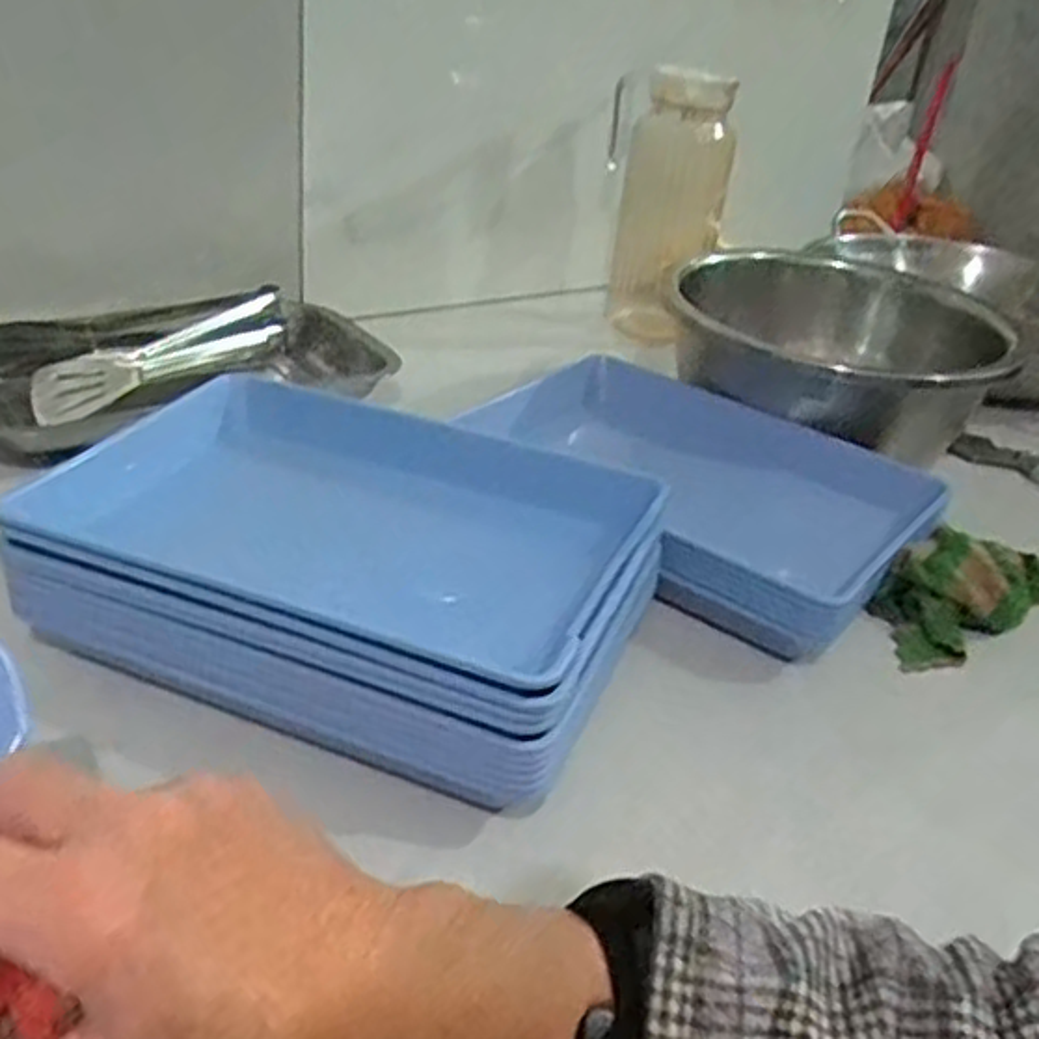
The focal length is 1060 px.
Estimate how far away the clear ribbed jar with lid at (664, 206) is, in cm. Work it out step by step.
Edges: (699, 70), (643, 346)
Actual span ≈ 23.3 cm
Span in pixels = √((699 - 643)² + (346 - 70)²) = 282 px
Distance from the camera = focal length · actual span / span in pixels = 1060 · 23.3 / 282 = 87.6 cm
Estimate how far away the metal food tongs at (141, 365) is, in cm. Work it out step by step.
Edges: (30, 404), (283, 319)
Actual span ≈ 19.0 cm
Span in pixels = √((283 - 30)² + (404 - 319)²) = 267 px
Distance from the camera = focal length · actual span / span in pixels = 1060 · 19.0 / 267 = 75.4 cm
